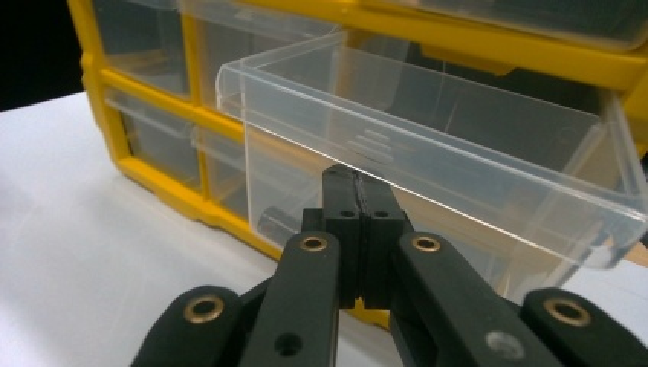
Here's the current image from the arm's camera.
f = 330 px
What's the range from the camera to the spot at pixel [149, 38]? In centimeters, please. 25.3 centimeters
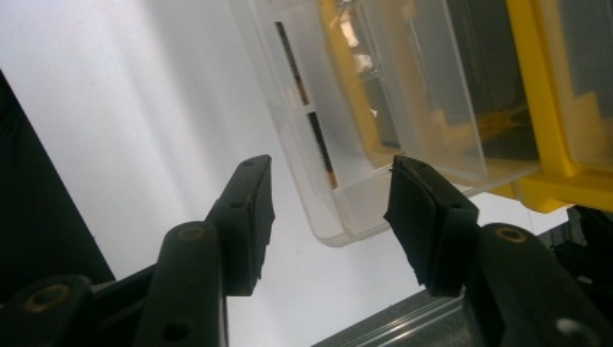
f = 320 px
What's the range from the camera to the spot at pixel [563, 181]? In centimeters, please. 12.1 centimeters
